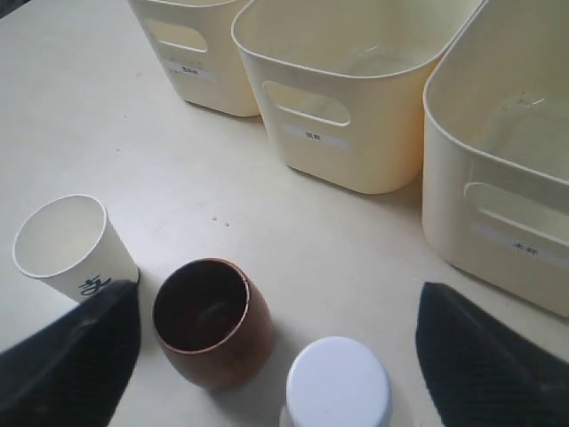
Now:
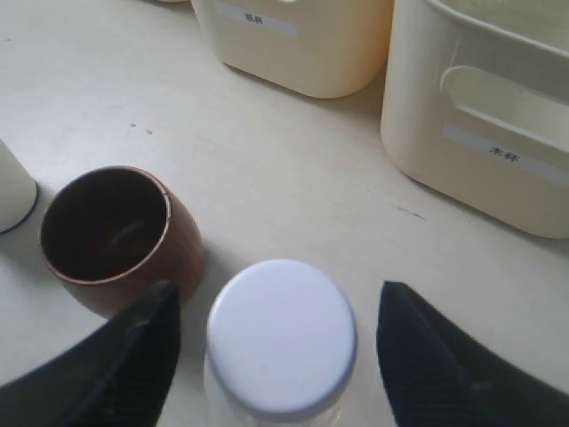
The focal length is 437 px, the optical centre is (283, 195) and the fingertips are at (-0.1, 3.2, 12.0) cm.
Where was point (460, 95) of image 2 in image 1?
[481, 202]
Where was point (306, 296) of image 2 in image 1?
[354, 362]
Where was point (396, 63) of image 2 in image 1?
[428, 178]
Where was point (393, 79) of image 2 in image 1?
[426, 186]
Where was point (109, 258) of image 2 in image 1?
[197, 333]
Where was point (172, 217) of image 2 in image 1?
[251, 300]
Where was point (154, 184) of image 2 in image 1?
[236, 273]
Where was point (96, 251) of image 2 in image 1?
[188, 327]
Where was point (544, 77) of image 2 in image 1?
[542, 194]
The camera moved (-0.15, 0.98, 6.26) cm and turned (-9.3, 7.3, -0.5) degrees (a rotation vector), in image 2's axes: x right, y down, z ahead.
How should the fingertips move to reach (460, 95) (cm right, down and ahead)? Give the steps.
Match in image 1: (481, 202)
Lens distortion: small
Corrected for the turn = (481, 202) rotated by (9.3, -7.3, 0.5) degrees = (419, 133)
Parallax in x = 419 - 460 = -41 px
Pixels from centre = 419 - 283 = 136 px
Depth = (focal length * move right - pixels from centre * move ahead) / parallax = (437 * (-0.15) - 136 * 6.26) / (-41) = (-65.55 - 851.36) / (-41) = -916.91 / (-41) = 22.4 cm
Right of the camera = (x - centre x) * depth / focal length = (460 - 283) * 22.4 / 437 = 9.1 cm
Down from the camera = (y - centre y) * depth / focal length = (95 - 195) * 22.4 / 437 = -5.1 cm
From the fingertips = (right, down, depth) - fingertips = (9.1, -5.1, 22.4) - (-0.1, 3.2, 12.0) = (9.2, -8.3, 10.4) cm
Between the fingers? no
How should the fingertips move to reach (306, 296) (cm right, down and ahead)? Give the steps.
Match in image 1: (354, 362)
Lens distortion: small, but there's too little parallax to triangulate reliably
Depth by eye ≈ 11.6 cm
Right of the camera = (x - centre x) * depth / focal length = (306 - 283) * 11.6 / 437 = 0.6 cm
Down from the camera = (y - centre y) * depth / focal length = (296 - 195) * 11.6 / 437 = 2.7 cm
From the fingertips = (right, down, depth) - fingertips = (0.6, 2.7, 11.6) - (-0.1, 3.2, 12.0) = (0.7, -0.5, -0.4) cm
Between the fingers? yes
